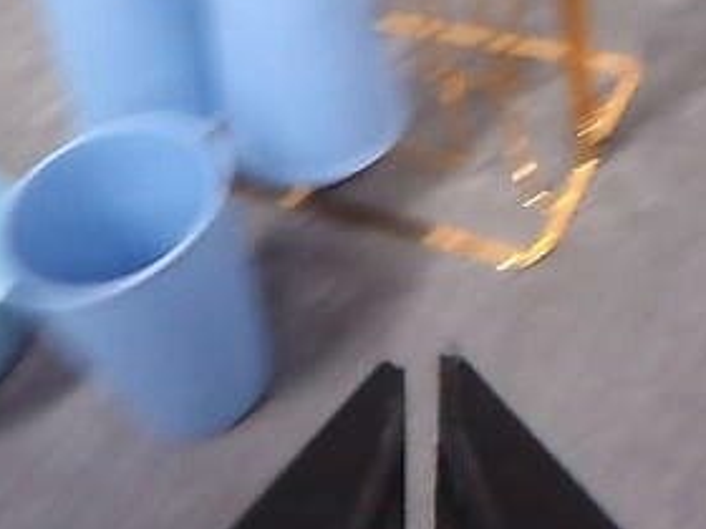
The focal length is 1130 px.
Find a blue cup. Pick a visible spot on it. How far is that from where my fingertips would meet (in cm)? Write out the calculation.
Where the fingertips would meet: pixel (425, 400), depth ≈ 12.3 cm
Blue cup: pixel (119, 233), depth ≈ 43.0 cm
Ahead = object depth − fingertip depth = 43.0 − 12.3 = 30.7 cm
Right of the fingertips ≈ -11.3 cm
Down from the fingertips ≈ 1.0 cm
Total distance = √(ahead² + right² + down²) = √(30.7² + (-11.3)² + 1.0²) = 32.7 cm
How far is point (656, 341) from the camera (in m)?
0.44
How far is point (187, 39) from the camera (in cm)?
48.7
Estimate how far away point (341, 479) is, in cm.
9.4
